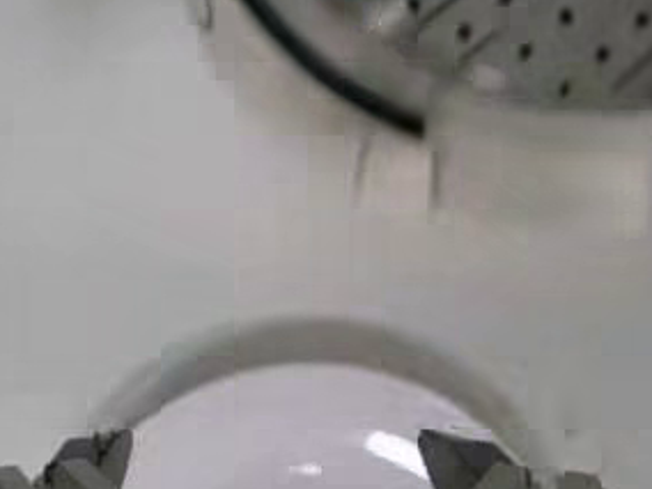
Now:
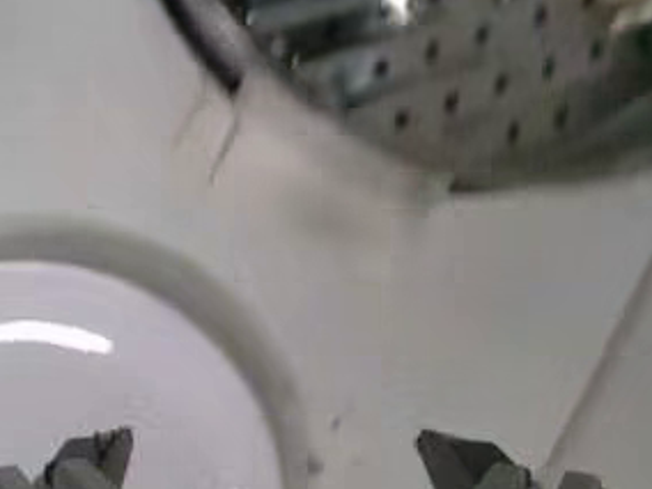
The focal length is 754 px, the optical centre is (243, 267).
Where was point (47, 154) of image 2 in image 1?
[198, 272]
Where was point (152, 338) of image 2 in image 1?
[367, 409]
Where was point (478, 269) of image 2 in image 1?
[647, 222]
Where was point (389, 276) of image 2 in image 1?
[564, 263]
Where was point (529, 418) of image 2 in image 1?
out of view
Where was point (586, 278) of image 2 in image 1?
out of view
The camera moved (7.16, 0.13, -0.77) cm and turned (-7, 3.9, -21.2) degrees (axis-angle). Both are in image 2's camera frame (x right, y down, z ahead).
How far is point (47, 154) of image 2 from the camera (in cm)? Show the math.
Match in image 1: (198, 272)
Lens distortion: small
Without the rotation = (198, 272) rotated by (7, -3.9, 21.2) degrees = (165, 155)
Disparity in x = 165 - 47 = 118 px
Pixels from centre = 165 - 243 = -78 px
Depth = (focal length * move right - pixels from centre * move ahead) / disparity = (754 * 7.16 - (-78) * (-0.77)) / 118 = (5398.64 - 60.06) / 118 = 5338.58 / 118 = 45.2 cm
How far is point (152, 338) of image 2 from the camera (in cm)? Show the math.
Match in image 1: (367, 409)
Lens distortion: small
Without the rotation = (367, 409) rotated by (7, -3.9, 21.2) degrees = (273, 342)
Disparity in x = 273 - 152 = 121 px
Pixels from centre = 273 - 243 = 30 px
Depth = (focal length * move right - pixels from centre * move ahead) / disparity = (754 * 7.16 - 30 * (-0.77)) / 121 = (5398.64 - (-23.1)) / 121 = 5421.74 / 121 = 44.8 cm
